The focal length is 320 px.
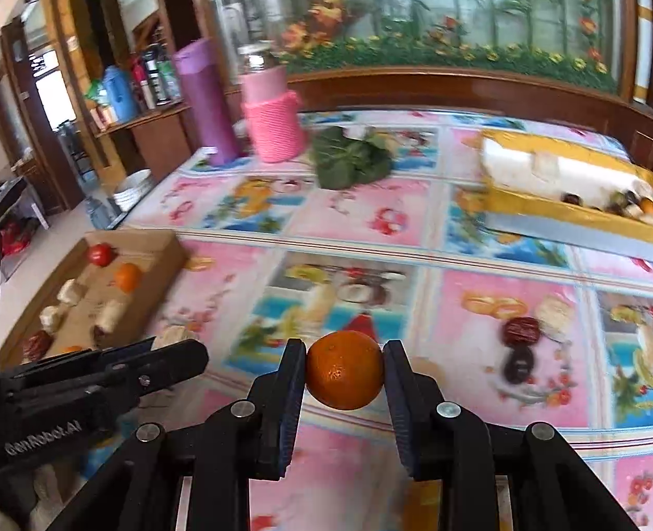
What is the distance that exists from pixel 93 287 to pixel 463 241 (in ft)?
1.397

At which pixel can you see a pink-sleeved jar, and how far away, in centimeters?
(271, 115), 41.4 centimeters

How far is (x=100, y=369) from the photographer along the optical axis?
139 mm

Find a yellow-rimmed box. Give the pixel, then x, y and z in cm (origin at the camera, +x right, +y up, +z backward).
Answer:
(590, 218), at (23.8, 4.2, -21.3)

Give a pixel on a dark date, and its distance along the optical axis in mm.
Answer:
(517, 367), 181 mm

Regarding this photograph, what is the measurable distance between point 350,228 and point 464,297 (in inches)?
5.34

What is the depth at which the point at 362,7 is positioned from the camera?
0.949 metres

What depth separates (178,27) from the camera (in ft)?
3.763

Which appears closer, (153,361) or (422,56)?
(153,361)

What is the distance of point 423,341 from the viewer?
213 mm

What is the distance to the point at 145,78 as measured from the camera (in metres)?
1.406

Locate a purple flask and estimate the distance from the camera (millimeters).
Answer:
[206,102], 437 millimeters

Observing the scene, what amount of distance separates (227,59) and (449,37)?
100.9 centimetres

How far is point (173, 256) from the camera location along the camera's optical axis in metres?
0.305

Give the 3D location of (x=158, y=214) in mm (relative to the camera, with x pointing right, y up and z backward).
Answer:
(-255, 76, -430)

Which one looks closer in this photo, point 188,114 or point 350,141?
point 350,141

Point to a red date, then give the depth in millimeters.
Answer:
[521, 331], 186 millimeters

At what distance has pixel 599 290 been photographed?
0.204 m

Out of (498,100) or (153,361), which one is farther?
(498,100)

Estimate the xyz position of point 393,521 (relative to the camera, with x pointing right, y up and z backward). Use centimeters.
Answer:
(3.5, -14.0, -13.0)

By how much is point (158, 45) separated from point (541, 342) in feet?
6.729

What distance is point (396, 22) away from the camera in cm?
96.8
